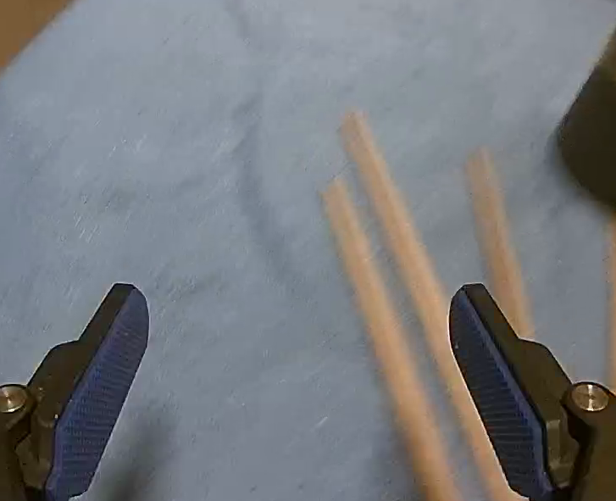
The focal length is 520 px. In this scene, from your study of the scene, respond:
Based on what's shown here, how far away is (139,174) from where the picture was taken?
220mm

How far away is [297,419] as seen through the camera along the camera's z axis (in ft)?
0.566

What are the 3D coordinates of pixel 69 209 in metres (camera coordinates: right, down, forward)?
(-0.099, -0.014, 0.201)

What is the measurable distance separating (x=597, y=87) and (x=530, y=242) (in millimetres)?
98

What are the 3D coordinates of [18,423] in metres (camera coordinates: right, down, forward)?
(-0.046, 0.030, 0.071)

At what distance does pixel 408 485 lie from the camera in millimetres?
164

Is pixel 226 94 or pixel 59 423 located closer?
pixel 59 423

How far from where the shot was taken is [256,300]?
19.6 centimetres

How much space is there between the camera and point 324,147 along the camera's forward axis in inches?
9.89

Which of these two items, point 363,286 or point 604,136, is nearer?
point 363,286

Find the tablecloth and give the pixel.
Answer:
[151, 116]

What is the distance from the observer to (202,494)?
0.494ft

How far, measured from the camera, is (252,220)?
0.714 ft

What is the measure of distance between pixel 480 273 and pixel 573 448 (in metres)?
0.157

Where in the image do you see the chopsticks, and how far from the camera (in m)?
(415, 269), 0.218 m

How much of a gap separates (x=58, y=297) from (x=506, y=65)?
31.7cm

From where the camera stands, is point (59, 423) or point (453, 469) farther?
point (453, 469)

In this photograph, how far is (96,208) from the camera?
8.04 inches

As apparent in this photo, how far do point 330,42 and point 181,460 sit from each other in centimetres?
25.6
